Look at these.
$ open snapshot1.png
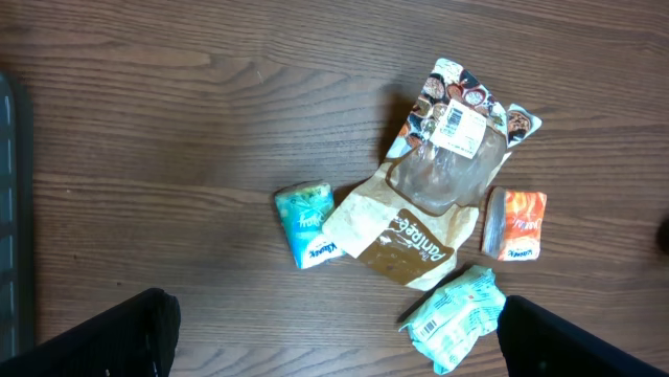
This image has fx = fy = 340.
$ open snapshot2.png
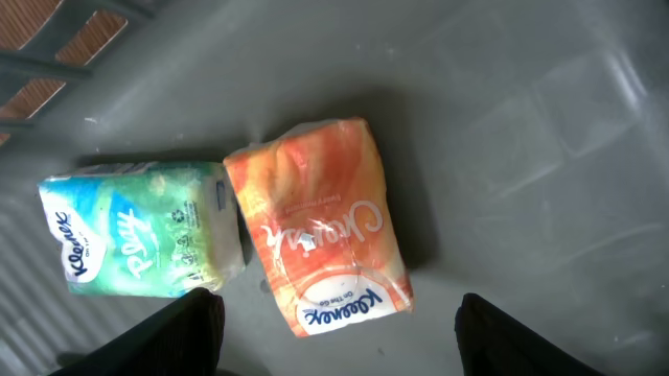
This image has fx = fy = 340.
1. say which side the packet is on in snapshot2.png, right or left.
left
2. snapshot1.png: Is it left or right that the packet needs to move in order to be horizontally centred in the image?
left
